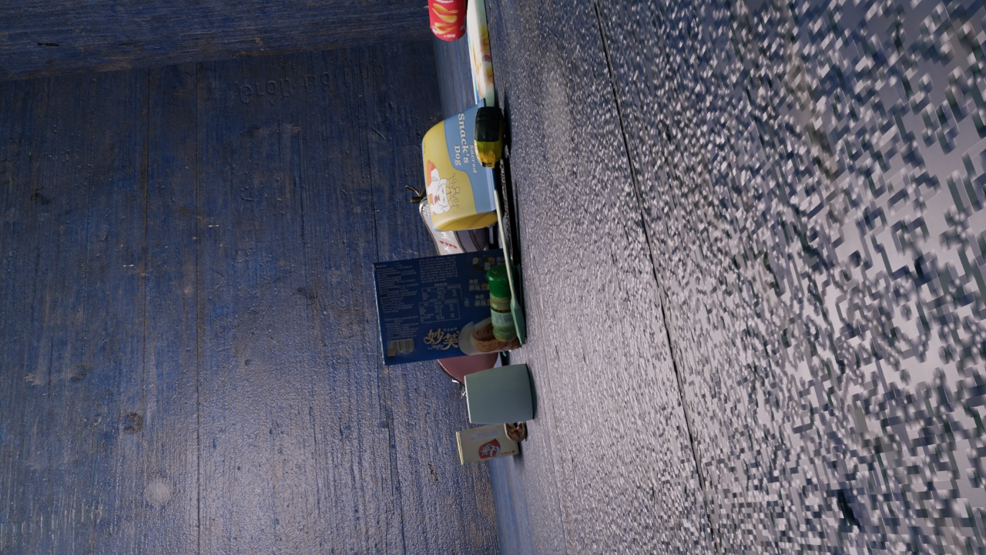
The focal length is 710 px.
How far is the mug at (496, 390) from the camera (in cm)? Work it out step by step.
Endpoints: (465, 393), (534, 393)
True size ~ 9.9 cm
Size in the image = 534 - 465 = 69 px
Distance = focal length * true size / size in the image = 710 * 9.9 / 69 = 101.9 cm
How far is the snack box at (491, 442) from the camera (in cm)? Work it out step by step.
Endpoints: (458, 453), (517, 442)
True size ~ 11.8 cm
Size in the image = sqrt((517 - 458)**2 + (453 - 442)**2) = 60 px
Distance = focal length * true size / size in the image = 710 * 11.8 / 60 = 139.6 cm
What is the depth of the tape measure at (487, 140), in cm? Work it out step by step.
Endpoints: (489, 106), (489, 167)
True size ~ 7.7 cm
Size in the image = 167 - 106 = 61 px
Distance = focal length * true size / size in the image = 710 * 7.7 / 61 = 89.6 cm
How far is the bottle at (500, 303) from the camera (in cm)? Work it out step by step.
Endpoints: (494, 265), (506, 342)
True size ~ 11.0 cm
Size in the image = sqrt((506 - 494)**2 + (342 - 265)**2) = 78 px
Distance = focal length * true size / size in the image = 710 * 11.0 / 78 = 100.1 cm
